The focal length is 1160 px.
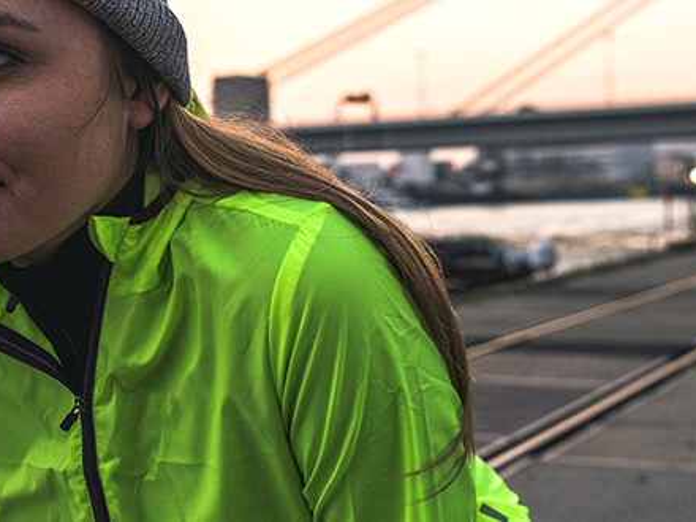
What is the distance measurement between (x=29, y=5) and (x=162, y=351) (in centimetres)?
38

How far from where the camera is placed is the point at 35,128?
116 cm

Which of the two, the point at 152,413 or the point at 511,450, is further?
the point at 511,450

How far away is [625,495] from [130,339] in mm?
4272

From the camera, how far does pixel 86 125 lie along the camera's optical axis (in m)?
1.21

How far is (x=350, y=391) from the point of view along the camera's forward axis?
1.11 metres

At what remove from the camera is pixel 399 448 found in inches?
45.3

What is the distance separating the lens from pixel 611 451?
5.95m

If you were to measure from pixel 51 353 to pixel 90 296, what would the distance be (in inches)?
3.3

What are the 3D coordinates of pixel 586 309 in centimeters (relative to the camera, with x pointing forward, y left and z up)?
(1421, -282, -58)

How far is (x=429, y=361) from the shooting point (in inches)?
46.3

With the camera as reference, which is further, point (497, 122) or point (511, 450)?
point (497, 122)

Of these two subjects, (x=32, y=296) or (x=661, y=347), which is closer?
(x=32, y=296)

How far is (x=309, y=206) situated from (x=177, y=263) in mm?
153

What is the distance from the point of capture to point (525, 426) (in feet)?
21.8

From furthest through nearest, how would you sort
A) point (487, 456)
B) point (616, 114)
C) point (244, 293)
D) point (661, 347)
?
1. point (616, 114)
2. point (661, 347)
3. point (487, 456)
4. point (244, 293)

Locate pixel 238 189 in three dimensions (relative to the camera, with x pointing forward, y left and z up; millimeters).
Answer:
(1318, 126, 82)

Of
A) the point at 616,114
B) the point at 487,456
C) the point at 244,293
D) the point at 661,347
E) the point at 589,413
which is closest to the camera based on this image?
the point at 244,293

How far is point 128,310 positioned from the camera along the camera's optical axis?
4.12ft

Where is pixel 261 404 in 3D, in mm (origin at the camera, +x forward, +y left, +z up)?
(1158, 87, -144)

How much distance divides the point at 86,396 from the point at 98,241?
176mm

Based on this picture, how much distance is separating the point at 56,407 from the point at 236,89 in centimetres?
340

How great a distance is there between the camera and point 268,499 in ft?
3.97
